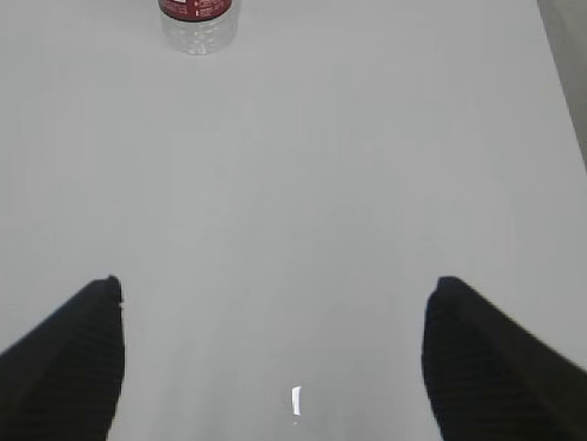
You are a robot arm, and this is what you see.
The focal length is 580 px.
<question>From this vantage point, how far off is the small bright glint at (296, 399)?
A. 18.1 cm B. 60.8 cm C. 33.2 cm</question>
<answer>C</answer>
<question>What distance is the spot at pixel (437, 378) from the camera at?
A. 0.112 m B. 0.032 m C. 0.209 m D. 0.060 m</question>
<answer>A</answer>
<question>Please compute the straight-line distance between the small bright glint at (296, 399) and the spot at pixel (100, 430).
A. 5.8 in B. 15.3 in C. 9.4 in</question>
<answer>C</answer>
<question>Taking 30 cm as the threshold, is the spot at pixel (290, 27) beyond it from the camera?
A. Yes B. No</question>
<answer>A</answer>
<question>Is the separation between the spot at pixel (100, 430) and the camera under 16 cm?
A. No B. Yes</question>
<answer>B</answer>
